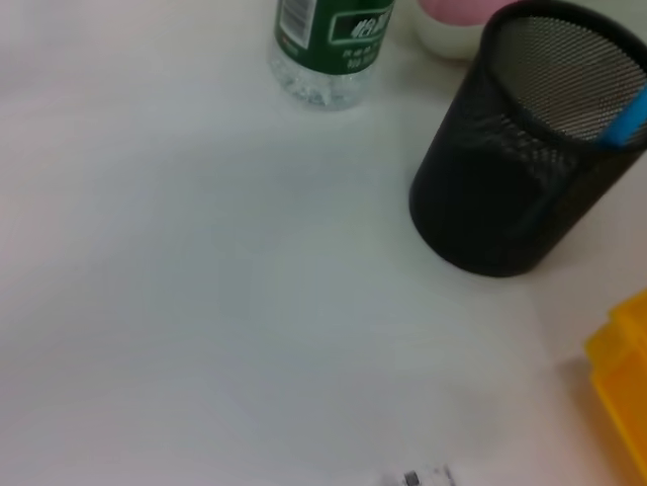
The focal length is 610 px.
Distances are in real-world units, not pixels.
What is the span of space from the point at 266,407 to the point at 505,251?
0.424 feet

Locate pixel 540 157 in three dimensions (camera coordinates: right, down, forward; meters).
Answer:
(0.078, -0.032, 0.230)

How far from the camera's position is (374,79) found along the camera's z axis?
1.199 ft

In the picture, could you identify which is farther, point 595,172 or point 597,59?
point 597,59

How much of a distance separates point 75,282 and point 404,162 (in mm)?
177

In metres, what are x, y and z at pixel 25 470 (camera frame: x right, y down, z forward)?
(-0.112, 0.083, 0.226)

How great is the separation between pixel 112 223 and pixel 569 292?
22.4 centimetres

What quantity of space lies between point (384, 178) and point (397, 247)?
0.141ft

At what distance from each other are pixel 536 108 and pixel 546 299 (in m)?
0.094

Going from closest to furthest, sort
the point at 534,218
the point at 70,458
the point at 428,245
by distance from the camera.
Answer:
the point at 70,458 → the point at 534,218 → the point at 428,245

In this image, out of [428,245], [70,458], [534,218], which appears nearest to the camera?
[70,458]

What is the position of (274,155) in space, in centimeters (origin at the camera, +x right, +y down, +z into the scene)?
(-3.0, -4.7, 32.3)

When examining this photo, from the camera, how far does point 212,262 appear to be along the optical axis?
0.284m

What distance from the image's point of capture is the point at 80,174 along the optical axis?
29.6 cm

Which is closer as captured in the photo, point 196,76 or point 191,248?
point 191,248

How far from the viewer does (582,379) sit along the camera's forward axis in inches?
11.21

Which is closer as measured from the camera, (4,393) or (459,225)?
(4,393)

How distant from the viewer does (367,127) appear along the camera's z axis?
13.58 inches

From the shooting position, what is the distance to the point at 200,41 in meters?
0.357

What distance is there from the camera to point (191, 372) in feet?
0.838

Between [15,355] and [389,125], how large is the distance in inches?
8.66

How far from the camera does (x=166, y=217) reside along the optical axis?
11.50 inches

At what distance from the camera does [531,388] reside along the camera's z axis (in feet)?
0.911
